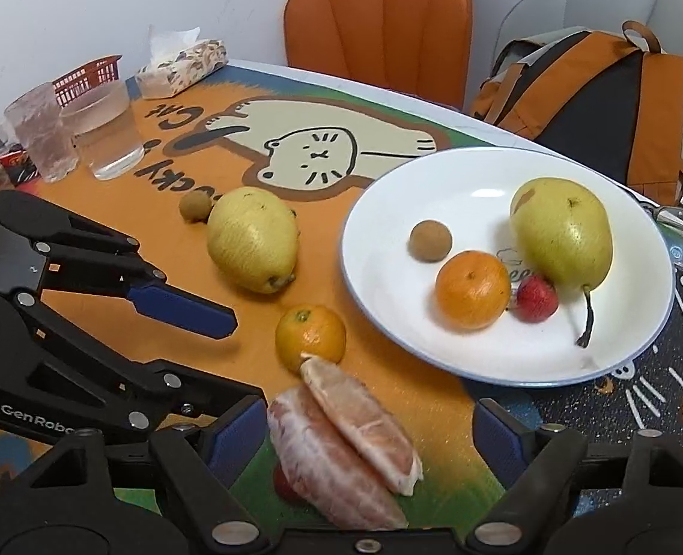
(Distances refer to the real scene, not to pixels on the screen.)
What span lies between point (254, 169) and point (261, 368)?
0.23m

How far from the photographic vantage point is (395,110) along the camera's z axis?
1.586 ft

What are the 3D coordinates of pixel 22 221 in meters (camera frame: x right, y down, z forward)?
(-0.145, -0.027, 0.164)

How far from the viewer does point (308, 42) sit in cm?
104.5

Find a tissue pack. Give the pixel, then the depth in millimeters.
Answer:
[181,65], 637 millimeters

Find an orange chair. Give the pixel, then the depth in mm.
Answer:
[382, 14], 985 mm

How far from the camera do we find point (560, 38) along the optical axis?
0.60 metres

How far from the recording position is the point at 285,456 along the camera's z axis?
17.9 cm

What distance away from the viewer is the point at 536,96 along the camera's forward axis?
566mm

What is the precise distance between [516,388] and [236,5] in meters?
1.07

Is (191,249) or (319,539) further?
(191,249)

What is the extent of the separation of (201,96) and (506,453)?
26.29 inches

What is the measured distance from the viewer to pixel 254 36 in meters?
1.00

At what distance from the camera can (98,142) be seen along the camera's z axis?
17.72 inches

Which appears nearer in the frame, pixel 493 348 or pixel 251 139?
pixel 493 348

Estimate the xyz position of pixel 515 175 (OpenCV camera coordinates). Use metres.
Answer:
(0.131, -0.079, 0.316)

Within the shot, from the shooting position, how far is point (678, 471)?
6.0 centimetres

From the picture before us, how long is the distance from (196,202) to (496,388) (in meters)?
0.28

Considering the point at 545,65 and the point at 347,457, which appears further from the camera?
the point at 545,65

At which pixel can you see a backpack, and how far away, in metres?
(602, 104), 0.509 metres
